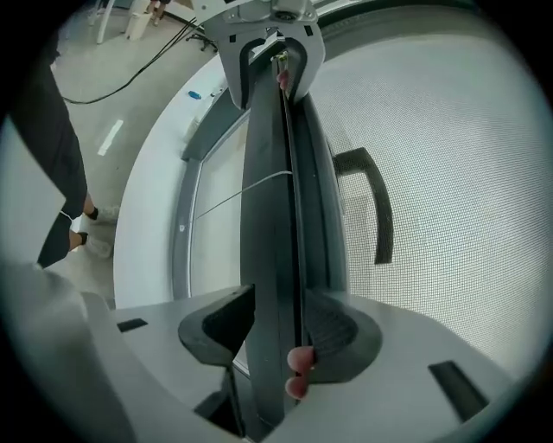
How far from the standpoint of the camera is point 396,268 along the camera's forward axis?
111 mm

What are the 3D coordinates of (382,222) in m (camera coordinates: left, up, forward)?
(-0.093, -0.001, 0.099)

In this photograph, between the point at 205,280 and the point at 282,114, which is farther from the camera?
the point at 205,280

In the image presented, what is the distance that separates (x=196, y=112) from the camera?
0.631 meters

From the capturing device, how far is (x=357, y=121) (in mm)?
158

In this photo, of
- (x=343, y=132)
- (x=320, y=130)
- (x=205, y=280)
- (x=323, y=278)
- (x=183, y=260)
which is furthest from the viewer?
(x=183, y=260)

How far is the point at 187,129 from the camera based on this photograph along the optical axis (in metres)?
0.599

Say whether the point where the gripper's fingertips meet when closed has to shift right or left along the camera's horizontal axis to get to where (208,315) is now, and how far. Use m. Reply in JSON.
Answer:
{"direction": "left", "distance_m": 0.029}

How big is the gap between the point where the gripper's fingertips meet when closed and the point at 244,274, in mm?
60

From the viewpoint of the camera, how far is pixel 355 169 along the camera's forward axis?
0.126 meters

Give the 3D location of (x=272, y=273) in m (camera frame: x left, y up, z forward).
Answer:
(0.006, -0.050, 0.122)

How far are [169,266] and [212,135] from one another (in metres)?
0.671

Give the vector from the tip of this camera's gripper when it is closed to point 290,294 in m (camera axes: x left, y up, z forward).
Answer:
(-0.018, -0.011, 0.000)

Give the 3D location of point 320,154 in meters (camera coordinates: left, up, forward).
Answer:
(-0.043, 0.069, 0.121)

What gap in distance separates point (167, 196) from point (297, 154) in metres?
0.727

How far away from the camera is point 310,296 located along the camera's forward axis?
0.302 feet

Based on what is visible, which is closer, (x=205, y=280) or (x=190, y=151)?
(x=205, y=280)

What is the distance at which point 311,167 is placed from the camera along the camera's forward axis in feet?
0.408

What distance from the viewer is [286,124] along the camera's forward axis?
0.467 ft

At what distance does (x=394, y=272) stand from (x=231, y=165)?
1.741ft

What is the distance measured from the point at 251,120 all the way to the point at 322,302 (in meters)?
0.293

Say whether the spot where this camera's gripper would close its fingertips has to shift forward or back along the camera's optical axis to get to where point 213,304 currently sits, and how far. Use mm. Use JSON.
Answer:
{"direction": "back", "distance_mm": 43}

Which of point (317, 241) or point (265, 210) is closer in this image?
point (317, 241)

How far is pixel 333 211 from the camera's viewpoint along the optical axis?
0.109 m

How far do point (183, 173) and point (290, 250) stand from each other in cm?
78.1

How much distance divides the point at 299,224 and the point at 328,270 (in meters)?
0.048

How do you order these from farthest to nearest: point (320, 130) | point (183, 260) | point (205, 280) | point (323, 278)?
1. point (183, 260)
2. point (205, 280)
3. point (320, 130)
4. point (323, 278)
